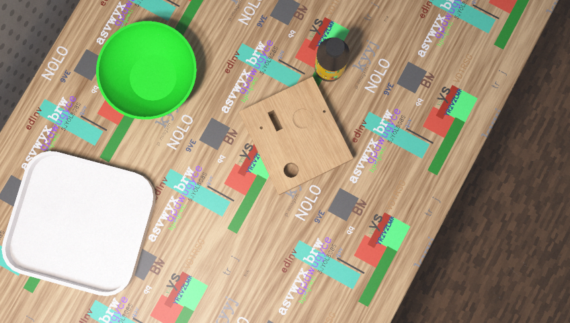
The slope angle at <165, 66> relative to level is 0 degrees.
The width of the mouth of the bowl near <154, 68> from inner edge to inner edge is 16 cm.
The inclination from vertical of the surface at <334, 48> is 90 degrees.
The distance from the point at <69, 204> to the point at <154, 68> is 29 cm.
